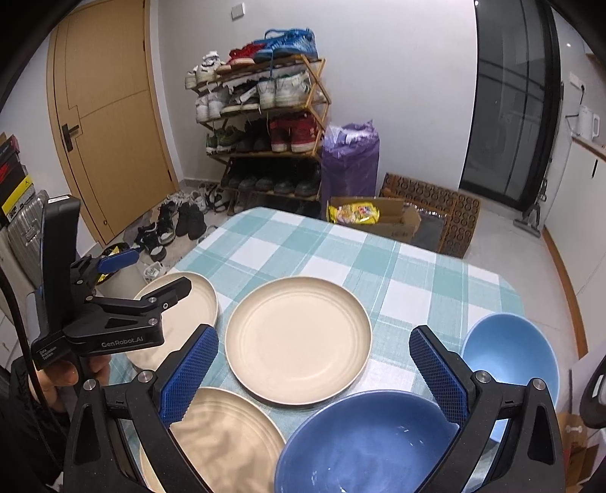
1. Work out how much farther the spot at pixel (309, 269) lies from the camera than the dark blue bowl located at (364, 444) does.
221 mm
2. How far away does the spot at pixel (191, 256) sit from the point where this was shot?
455 mm
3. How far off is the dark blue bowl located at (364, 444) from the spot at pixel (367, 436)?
11 mm
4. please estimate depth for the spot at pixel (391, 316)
332 mm
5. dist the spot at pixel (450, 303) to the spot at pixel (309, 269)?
253 mm
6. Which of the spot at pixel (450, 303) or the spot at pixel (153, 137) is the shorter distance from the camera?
the spot at pixel (450, 303)
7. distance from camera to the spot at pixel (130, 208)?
1432 mm
